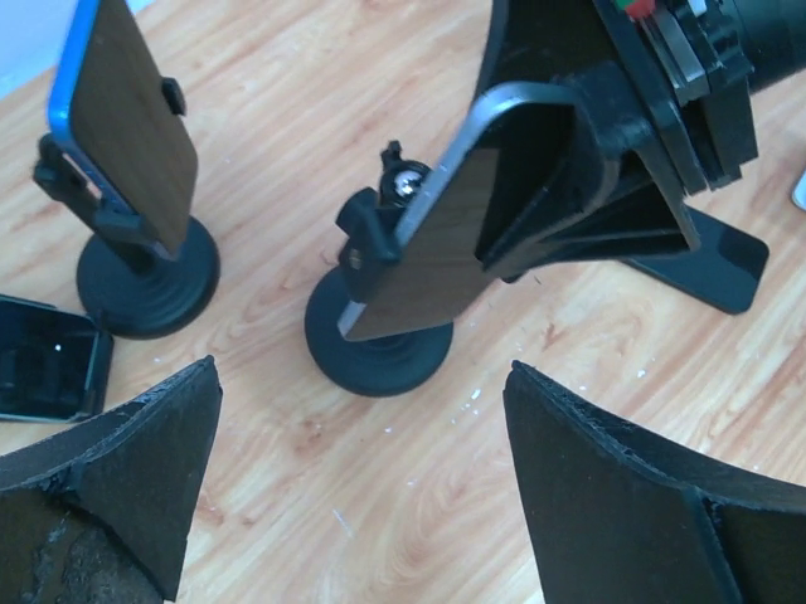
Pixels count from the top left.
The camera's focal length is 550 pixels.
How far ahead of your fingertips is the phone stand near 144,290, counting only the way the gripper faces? 192 mm
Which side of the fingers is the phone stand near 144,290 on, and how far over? Left by 171 mm
